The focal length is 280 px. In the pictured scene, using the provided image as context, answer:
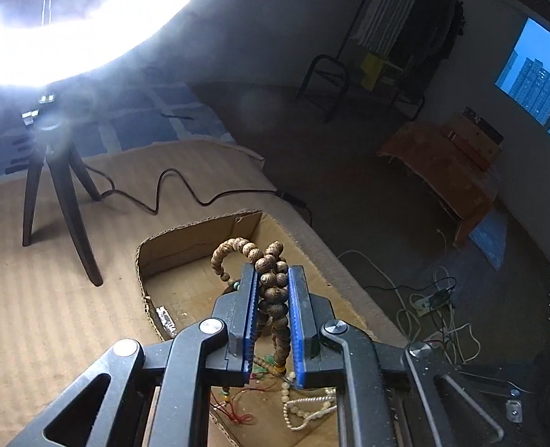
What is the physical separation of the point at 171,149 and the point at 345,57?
1637mm

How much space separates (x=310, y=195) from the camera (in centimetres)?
108.9

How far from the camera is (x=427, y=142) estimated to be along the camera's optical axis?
132.0 cm

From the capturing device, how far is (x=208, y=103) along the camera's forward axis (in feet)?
4.380

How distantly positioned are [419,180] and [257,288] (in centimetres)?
164.7

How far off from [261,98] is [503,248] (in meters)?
1.953

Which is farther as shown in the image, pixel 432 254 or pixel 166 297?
pixel 432 254

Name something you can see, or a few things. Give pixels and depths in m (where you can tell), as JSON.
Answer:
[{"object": "black tripod", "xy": [70, 200], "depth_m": 0.217}, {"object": "tan mat", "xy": [1, 324]}, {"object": "long brown wooden bead strand", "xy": [270, 279]}]

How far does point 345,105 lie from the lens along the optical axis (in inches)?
80.55

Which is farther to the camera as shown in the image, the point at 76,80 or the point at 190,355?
the point at 76,80

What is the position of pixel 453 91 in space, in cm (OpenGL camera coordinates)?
(186.7, 132.1, -218.7)

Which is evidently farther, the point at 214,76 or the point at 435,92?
the point at 435,92

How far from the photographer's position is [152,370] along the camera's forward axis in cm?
6.4

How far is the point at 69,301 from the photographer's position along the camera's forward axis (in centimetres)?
23.5

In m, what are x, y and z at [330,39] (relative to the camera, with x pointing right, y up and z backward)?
(0.423, 1.356, -1.700)

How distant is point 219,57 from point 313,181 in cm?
96.4

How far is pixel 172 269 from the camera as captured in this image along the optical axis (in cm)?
30.6

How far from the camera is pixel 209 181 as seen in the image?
1.448 feet
